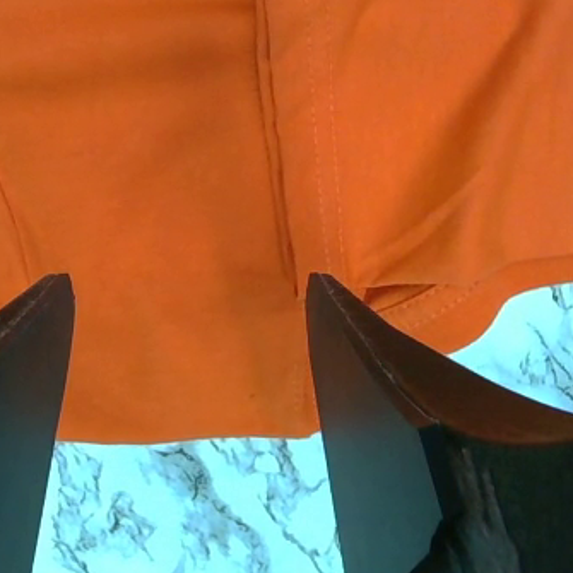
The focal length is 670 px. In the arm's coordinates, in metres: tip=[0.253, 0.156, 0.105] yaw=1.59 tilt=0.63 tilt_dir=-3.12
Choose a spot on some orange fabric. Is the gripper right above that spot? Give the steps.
Orange fabric: pixel (185, 52)
Where the gripper would land: (198, 196)
Offset right in the picture: about -0.003 m
Offset up in the picture: about 0.049 m
Picture right, in the arm's axes = (cos(yaw), sin(yaw)) = (cos(1.59), sin(1.59)) = (-0.019, 1.000)
Picture up, in the arm's axes = (-sin(yaw), cos(yaw)) = (-1.000, -0.019)
Move = offset right * picture right + offset up * picture up = -0.003 * (-0.019, 1.000) + 0.049 * (-1.000, -0.019) = (-0.049, -0.004) m
Goal = tip + move = (0.253, 0.156) + (-0.049, -0.004) = (0.204, 0.152) m
Distance to move = sqrt((-0.049)^2 + (-0.004)^2) = 0.049 m
Lined up (within 0.02 m)? 0.049 >= 0.02, so no
